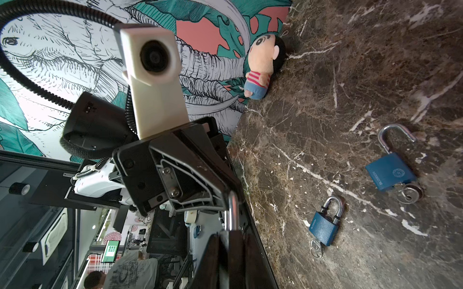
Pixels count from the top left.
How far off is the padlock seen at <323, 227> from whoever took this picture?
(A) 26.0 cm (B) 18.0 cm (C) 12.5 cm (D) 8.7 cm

A

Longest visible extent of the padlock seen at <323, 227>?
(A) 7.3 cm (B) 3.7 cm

A

